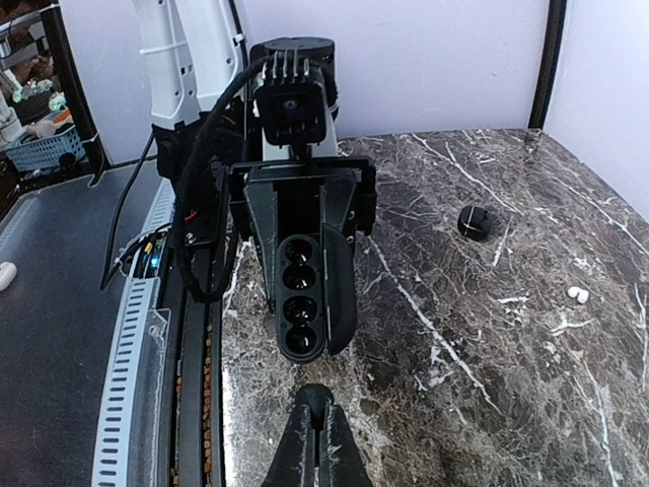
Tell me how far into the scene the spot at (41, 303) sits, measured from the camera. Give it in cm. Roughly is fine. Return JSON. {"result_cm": 37}
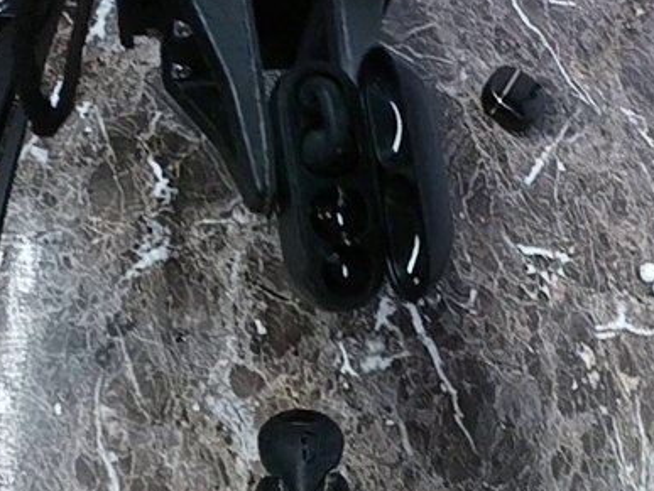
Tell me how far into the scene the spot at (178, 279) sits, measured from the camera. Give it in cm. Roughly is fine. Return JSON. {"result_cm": 28}
